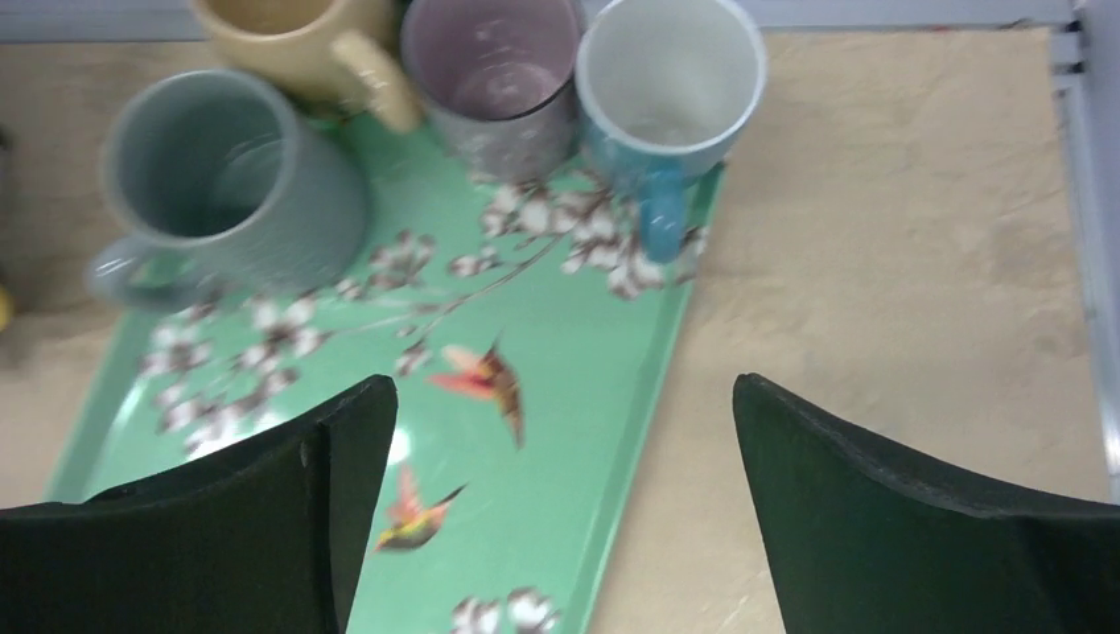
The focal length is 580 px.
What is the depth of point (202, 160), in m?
0.311
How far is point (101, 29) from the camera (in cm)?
37.6
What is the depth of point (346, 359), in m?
0.337
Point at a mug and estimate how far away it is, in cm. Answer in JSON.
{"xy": [670, 62], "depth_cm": 29.6}
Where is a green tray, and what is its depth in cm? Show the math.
Pixel: (503, 303)
Edges: (214, 300), (644, 433)
Apparent size = sqrt((644 - 214)^2 + (433 - 300)^2) = 450 px
Real size ≈ 26.8 cm
Depth = focal length * real size / apparent size = 580 * 26.8 / 450 = 34.5 cm
